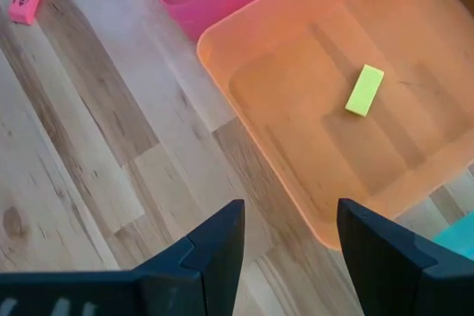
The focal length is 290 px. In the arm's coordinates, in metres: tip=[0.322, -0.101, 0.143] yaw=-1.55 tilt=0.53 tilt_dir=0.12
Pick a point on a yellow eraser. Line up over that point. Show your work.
Yellow eraser: at (364, 89)
Going straight down, the gripper lands at: (289, 211)
Error right in the picture ≈ 0.070 m
Error up in the picture ≈ 0.109 m
Picture right, in the arm's axes = (cos(yaw), sin(yaw)) = (cos(-1.55), sin(-1.55)) = (0.021, -1.000)
Picture up, in the arm's axes = (-sin(yaw), cos(yaw)) = (1.000, 0.021)
Move = error right * picture right + error up * picture up = 0.070 * (0.021, -1.000) + 0.109 * (1.000, 0.021) = (0.110, -0.068) m
New position = tip + move = (0.322, -0.101) + (0.110, -0.068) = (0.432, -0.169) m
Length of the move = sqrt(0.110^2 + (-0.068)^2) = 0.129 m
Already lined up (within 0.02 m)? 0.129 >= 0.02, so no
